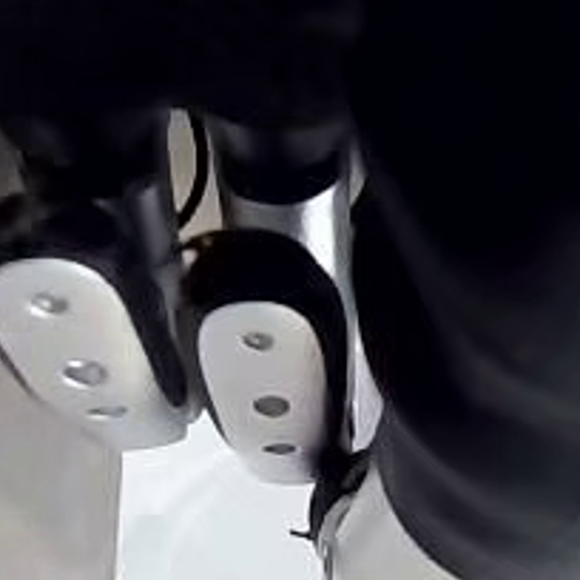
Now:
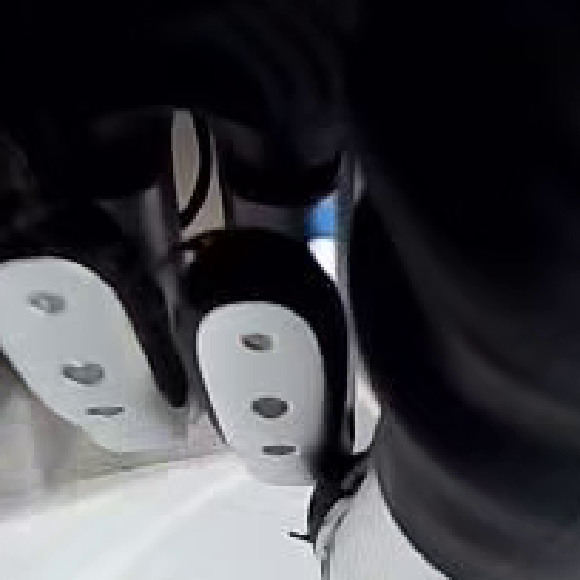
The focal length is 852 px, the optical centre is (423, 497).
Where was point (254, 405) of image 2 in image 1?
on the gripper
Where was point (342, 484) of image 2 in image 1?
on the gripper
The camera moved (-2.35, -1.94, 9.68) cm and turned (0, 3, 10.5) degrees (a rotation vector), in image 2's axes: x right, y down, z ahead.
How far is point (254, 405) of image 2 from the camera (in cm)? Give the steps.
Same point in image 1: it moves with the camera, so can't triangulate
Depth ~ 10.7 cm
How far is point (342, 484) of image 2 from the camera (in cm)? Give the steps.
Same point in image 1: it moves with the camera, so can't triangulate
Depth ~ 11.7 cm
